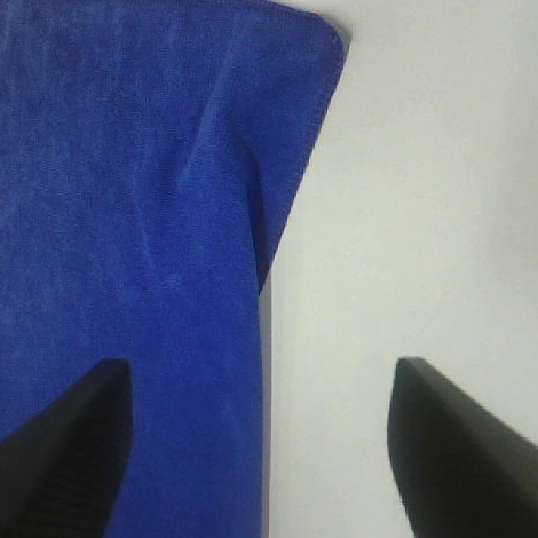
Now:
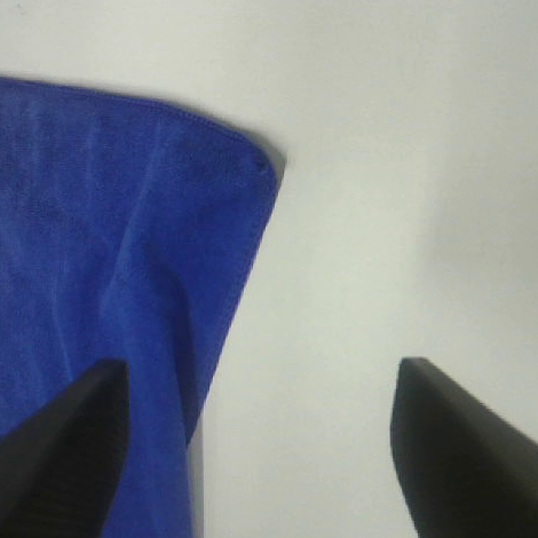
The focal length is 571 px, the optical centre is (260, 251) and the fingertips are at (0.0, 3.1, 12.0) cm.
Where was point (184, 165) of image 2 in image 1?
[261, 45]
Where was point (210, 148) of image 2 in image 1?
[283, 30]
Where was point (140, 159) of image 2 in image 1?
[218, 48]
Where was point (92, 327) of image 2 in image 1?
[169, 204]
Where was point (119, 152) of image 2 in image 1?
[198, 44]
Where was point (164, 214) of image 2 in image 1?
[245, 86]
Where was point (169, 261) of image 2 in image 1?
[245, 133]
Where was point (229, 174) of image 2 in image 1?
[301, 51]
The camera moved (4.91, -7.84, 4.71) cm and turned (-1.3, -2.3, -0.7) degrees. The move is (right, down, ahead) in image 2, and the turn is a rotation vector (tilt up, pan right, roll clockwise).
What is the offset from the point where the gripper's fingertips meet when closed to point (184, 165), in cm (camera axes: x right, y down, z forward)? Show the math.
Match in image 1: (261, 45)
Lens distortion: small
With the camera's turn undone = (261, 45) rotated by (1.3, 2.3, 0.7) degrees = (287, 30)
Disparity in y = 30 − 165 = -135 px
Pixels from centre = 30 − 251 = -221 px
Depth = (focal length × move down − pixels from centre × move ahead) ÷ disparity = (571 × (-7.84) − (-221) × 4.71) ÷ (-135) = (-4476.64 − (-1040.91)) ÷ (-135) = -3435.73 ÷ (-135) = 25.4 cm
Right of the camera = (x − centre x) × depth ÷ focal length = (184 − 260) × 25.4 ÷ 571 = -3.4 cm
Down from the camera = (y − centre y) × depth ÷ focal length = (165 − 251) × 25.4 ÷ 571 = -3.8 cm
From the fingertips = (right, down, depth) − fingertips = (-3.4, -3.8, 25.4) − (0.0, 3.1, 12.0) = (-3.4, -6.9, 13.4) cm
Between the fingers? no
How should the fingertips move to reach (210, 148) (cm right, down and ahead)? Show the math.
Match in image 1: (283, 30)
Lens distortion: small
With the camera's turn undone = (283, 30) rotated by (1.3, 2.3, 0.7) degrees = (309, 15)
Disparity in y = 15 − 148 = -133 px
Pixels from centre = 15 − 251 = -236 px
Depth = (focal length × move down − pixels from centre × move ahead) ÷ disparity = (571 × (-7.84) − (-236) × 4.71) ÷ (-133) = (-4476.64 − (-1111.56)) ÷ (-133) = -3365.08 ÷ (-133) = 25.3 cm
Right of the camera = (x − centre x) × depth ÷ focal length = (210 − 260) × 25.3 ÷ 571 = -2.2 cm
Down from the camera = (y − centre y) × depth ÷ focal length = (148 − 251) × 25.3 ÷ 571 = -4.6 cm
From the fingertips = (right, down, depth) − fingertips = (-2.2, -4.6, 25.3) − (0.0, 3.1, 12.0) = (-2.2, -7.7, 13.3) cm
Between the fingers? no
